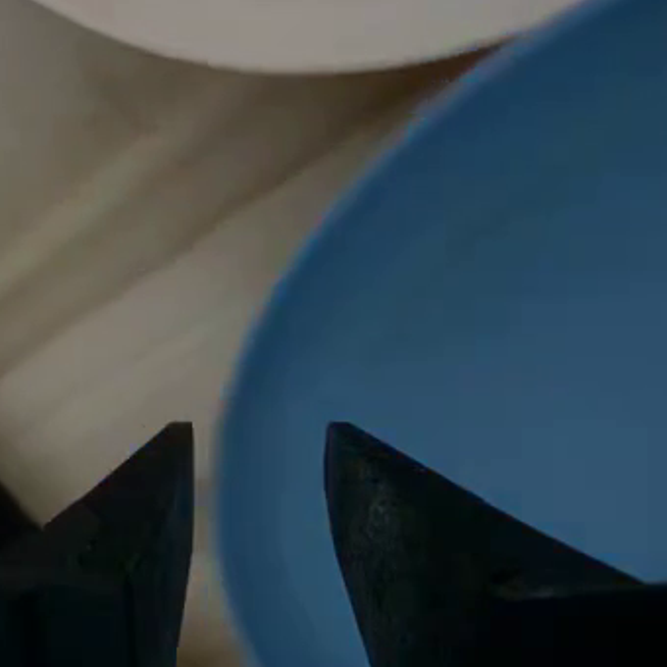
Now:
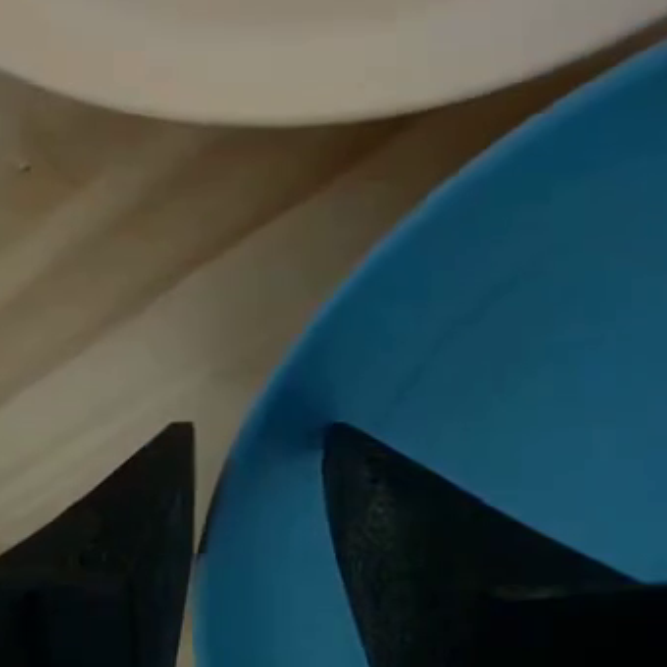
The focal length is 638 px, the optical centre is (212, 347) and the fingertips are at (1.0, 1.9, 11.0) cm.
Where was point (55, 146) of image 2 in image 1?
[121, 94]
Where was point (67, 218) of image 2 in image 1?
[127, 160]
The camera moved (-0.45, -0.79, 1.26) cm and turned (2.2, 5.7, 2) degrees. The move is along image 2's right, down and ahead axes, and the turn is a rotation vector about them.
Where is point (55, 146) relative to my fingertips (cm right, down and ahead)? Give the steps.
Match in image 1: (121, 94)
Lens distortion: small
Corrected for the turn = (121, 94) rotated by (-2.2, -5.7, -2) degrees = (48, 122)
Shift in y = 122 - 146 = -24 px
Pixels from centre = 122 - 347 = -225 px
Depth = (focal length × move down - pixels from centre × move ahead) / shift = (638 × (-0.79) - (-225) × 1.26) / (-24) = (-504.02 - (-283.5)) / (-24) = -220.52 / (-24) = 9.2 cm
Right of the camera = (x - centre x) × depth / focal length = (55 - 212) × 9.2 / 638 = -2.3 cm
Down from the camera = (y - centre y) × depth / focal length = (146 - 347) × 9.2 / 638 = -2.9 cm
From the fingertips = (right, down, depth) - fingertips = (-2.3, -2.9, 9.2) - (1.0, 1.9, 11.0) = (-3.3, -4.8, -1.8) cm
Would closing now pinch that exact spot? no
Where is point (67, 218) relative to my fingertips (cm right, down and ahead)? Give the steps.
Match in image 1: (127, 160)
Lens distortion: small
Corrected for the turn = (127, 160) rotated by (-2.2, -5.7, -2) degrees = (56, 187)
Shift in y = 187 - 218 = -31 px
Pixels from centre = 187 - 347 = -160 px
Depth = (focal length × move down - pixels from centre × move ahead) / shift = (638 × (-0.79) - (-160) × 1.26) / (-31) = (-504.02 - (-201.6)) / (-31) = -302.42 / (-31) = 9.8 cm
Right of the camera = (x - centre x) × depth / focal length = (67 - 212) × 9.8 / 638 = -2.2 cm
Down from the camera = (y - centre y) × depth / focal length = (218 - 347) × 9.8 / 638 = -2.0 cm
From the fingertips = (right, down, depth) - fingertips = (-2.2, -2.0, 9.8) - (1.0, 1.9, 11.0) = (-3.2, -3.9, -1.2) cm
Would closing now pinch that exact spot? no
